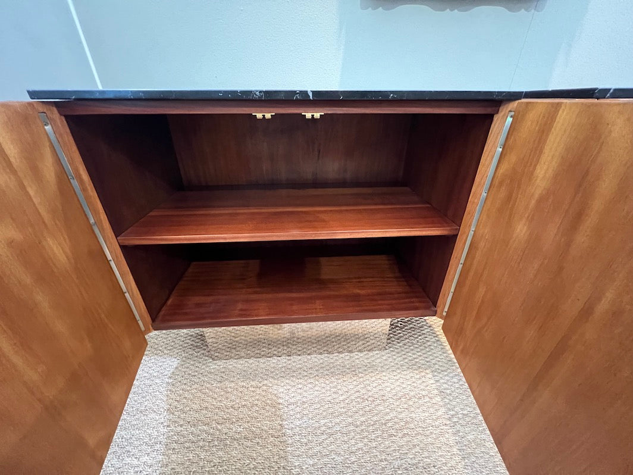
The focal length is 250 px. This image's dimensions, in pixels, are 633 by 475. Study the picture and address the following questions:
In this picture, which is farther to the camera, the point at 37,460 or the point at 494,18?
the point at 494,18

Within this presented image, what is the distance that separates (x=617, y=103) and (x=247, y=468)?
3.00ft

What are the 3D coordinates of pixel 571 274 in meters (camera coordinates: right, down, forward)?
(0.37, 0.05, 0.36)

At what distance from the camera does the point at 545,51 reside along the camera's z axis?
98 cm

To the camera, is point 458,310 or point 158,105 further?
point 458,310

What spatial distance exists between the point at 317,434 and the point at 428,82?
127 centimetres

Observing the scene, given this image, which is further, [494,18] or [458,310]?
[494,18]

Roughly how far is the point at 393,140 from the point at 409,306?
0.53 meters

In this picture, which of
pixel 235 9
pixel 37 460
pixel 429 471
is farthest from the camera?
pixel 235 9

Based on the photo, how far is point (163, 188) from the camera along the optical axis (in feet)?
2.49

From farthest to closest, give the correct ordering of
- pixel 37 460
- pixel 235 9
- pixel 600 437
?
pixel 235 9
pixel 37 460
pixel 600 437

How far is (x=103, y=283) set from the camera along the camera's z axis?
55 cm

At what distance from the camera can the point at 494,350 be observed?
1.75 feet

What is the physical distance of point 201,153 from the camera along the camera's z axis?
808 millimetres

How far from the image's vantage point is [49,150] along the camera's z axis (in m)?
0.44

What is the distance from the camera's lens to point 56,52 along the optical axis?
31.3 inches

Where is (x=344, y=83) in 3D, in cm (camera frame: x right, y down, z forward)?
(11, -62, 100)

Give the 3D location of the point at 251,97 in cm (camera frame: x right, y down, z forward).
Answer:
(-12, -25, 45)

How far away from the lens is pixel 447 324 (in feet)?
2.34

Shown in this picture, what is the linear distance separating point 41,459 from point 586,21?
6.30 feet

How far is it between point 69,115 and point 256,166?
0.45m

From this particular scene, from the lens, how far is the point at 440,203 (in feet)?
2.24

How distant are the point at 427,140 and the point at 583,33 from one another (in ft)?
2.86
